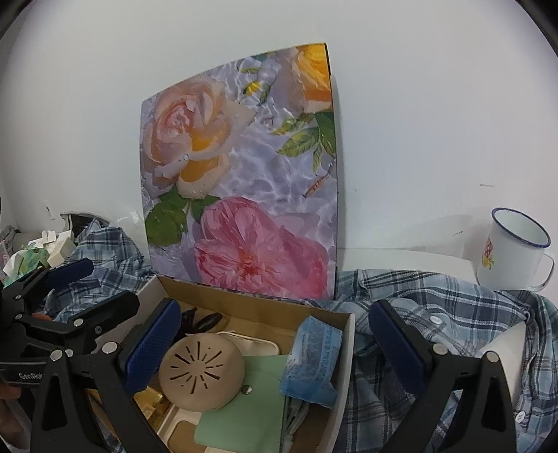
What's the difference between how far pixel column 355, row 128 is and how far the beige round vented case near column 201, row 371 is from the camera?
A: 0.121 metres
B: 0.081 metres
A: 0.121 metres

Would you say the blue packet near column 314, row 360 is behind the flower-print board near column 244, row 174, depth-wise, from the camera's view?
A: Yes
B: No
B: No

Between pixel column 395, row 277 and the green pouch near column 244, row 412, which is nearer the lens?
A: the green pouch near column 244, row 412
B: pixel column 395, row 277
A: the green pouch near column 244, row 412

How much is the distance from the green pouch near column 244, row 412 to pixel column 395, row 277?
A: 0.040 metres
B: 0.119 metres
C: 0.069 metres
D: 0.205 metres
D: 0.205 metres

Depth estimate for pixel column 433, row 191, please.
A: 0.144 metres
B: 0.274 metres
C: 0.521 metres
B: 0.274 metres

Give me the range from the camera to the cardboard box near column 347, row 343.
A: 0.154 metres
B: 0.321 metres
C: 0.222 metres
A: 0.154 metres

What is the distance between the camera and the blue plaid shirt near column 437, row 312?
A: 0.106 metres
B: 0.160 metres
B: 0.160 metres

